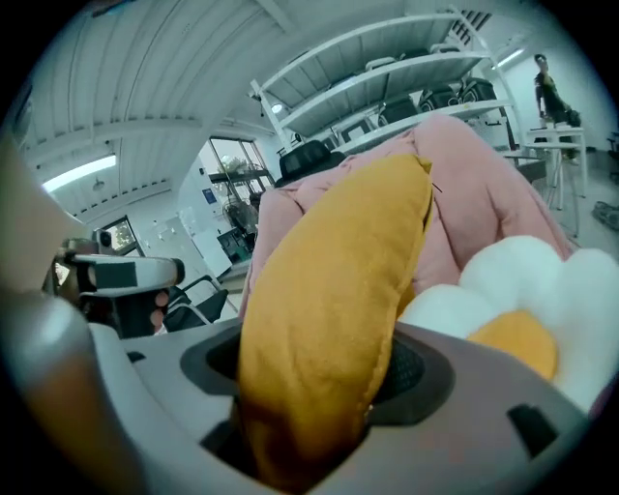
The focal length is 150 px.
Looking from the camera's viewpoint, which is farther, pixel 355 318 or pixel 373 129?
pixel 373 129

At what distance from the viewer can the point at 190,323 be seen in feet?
2.833

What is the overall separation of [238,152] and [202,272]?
543.9 cm

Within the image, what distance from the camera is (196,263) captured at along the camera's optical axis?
2.672m

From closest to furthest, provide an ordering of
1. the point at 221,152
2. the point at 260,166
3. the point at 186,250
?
1. the point at 186,250
2. the point at 221,152
3. the point at 260,166

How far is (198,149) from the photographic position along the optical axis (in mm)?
2131

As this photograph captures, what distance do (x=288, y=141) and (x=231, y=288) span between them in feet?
8.265

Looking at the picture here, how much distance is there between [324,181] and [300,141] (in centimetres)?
154.6

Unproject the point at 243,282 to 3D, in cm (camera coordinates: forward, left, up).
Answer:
(238.9, 121.0, -62.3)

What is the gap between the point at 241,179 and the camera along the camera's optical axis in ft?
17.161

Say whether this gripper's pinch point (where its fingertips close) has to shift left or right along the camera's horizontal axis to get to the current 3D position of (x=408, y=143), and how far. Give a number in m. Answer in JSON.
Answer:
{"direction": "right", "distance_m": 0.266}

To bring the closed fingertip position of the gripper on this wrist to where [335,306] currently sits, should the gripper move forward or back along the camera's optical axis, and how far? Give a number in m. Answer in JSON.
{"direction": "back", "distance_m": 0.037}

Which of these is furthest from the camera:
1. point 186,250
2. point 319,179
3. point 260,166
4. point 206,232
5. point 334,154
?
point 260,166

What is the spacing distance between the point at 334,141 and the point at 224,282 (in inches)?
128.06

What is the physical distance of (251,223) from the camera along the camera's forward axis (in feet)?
14.523

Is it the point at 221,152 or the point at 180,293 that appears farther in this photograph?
the point at 221,152

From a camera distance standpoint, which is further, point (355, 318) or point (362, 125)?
point (362, 125)

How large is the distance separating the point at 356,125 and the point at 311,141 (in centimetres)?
47.9

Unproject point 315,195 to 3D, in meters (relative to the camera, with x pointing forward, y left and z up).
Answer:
(0.409, -0.010, 0.150)

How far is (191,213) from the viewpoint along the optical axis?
9.537 ft

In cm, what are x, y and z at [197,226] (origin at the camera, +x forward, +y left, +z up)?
(298.5, 276.2, 50.0)

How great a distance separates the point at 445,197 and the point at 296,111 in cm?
122.8

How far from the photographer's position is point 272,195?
476 millimetres

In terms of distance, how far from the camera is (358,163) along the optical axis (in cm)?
35.5

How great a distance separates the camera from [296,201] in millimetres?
462

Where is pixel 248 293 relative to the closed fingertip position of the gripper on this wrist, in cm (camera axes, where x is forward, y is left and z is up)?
(22.6, 15.0, -6.0)

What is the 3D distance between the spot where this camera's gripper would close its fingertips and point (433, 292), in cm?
23.2
